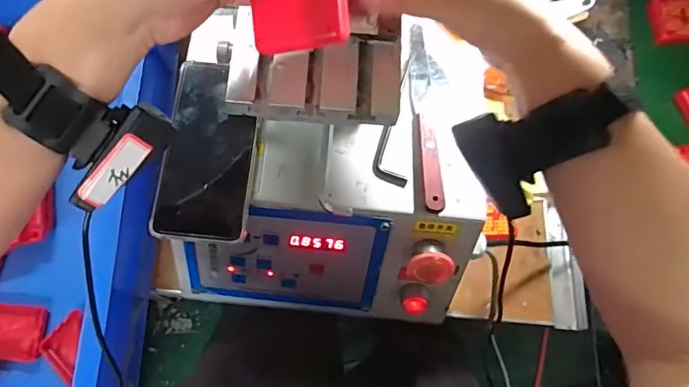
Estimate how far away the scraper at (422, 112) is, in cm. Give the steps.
Opposite edges: (412, 26), (435, 214)
Real span across the view ≈ 16.7 cm
Span in the image = √((435 − 412)² + (214 − 26)²) = 189 px
Focal length ≈ 510 px
Depth = focal length × real span ÷ span in the image = 510 × 16.7 ÷ 189 = 45.1 cm
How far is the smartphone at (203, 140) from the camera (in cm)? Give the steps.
Opposite edges: (223, 63), (195, 240)
Real span across the view ≈ 15.6 cm
Span in the image = √((223 − 195)² + (240 − 63)²) = 179 px
Depth = focal length × real span ÷ span in the image = 510 × 15.6 ÷ 179 = 44.4 cm
